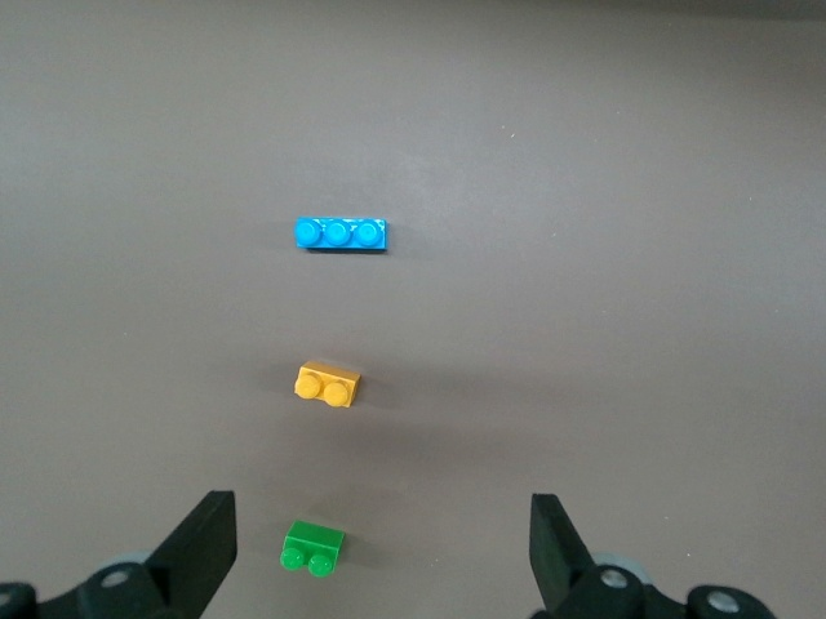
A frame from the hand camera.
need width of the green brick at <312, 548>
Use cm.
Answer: 6.3 centimeters wide.
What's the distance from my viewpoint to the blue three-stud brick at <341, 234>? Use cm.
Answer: 52.1 centimeters, roughly.
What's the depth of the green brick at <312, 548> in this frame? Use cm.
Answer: Somewhere near 56.2 centimeters.
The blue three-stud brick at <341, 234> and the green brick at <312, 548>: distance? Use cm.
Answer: Estimated: 35.3 centimeters.
